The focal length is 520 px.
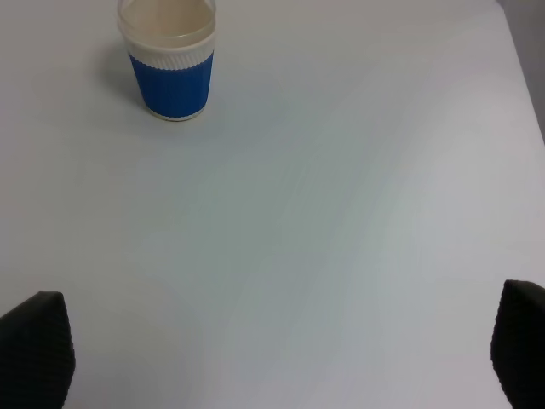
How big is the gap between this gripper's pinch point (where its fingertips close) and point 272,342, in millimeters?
170

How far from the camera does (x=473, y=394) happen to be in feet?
0.916

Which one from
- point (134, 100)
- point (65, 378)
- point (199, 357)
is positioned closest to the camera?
point (65, 378)

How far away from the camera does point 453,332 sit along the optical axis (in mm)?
300

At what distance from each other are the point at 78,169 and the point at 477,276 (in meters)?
0.261

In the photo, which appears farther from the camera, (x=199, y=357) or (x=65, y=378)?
(x=199, y=357)

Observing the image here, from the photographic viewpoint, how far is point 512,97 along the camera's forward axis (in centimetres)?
43.8

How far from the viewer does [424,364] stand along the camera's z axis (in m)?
0.286

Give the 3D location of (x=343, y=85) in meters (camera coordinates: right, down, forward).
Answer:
(0.056, -0.097, 0.421)

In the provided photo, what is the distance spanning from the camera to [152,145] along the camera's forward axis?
35.8cm

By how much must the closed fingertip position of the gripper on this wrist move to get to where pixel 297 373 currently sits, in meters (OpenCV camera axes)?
(0.010, 0.059, 0.155)

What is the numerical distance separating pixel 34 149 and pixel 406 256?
0.250 metres

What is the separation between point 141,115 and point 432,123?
221 mm

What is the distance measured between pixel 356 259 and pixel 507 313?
0.205m

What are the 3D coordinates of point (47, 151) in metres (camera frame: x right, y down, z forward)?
(-0.149, -0.035, 0.343)

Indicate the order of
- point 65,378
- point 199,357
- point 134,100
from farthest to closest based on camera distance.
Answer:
1. point 134,100
2. point 199,357
3. point 65,378

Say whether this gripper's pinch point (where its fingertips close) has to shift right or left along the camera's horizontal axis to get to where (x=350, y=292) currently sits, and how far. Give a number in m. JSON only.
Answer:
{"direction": "right", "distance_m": 0.043}

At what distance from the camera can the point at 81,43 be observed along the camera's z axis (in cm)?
41.0

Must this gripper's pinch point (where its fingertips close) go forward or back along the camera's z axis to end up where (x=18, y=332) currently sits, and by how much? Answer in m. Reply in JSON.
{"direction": "back", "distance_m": 0.024}

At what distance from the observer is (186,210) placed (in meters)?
0.329

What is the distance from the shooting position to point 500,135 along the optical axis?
40.7cm

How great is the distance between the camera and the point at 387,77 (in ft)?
1.421

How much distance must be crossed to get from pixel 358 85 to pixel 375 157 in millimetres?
77

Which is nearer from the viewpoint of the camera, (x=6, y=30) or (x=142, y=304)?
(x=142, y=304)

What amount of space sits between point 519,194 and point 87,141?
0.993 feet

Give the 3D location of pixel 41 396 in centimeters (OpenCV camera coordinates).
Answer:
(-4.6, 3.8, 10.4)
